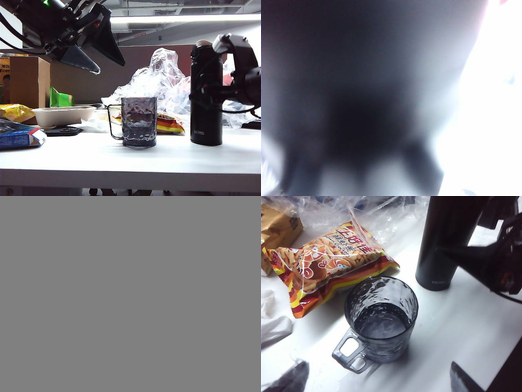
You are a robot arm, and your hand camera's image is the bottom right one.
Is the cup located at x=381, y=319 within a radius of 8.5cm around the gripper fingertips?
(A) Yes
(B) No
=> (B) No
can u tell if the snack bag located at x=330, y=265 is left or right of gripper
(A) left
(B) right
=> (A) left
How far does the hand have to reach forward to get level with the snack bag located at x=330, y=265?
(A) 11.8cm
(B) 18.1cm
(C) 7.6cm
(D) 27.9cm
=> (B) 18.1cm
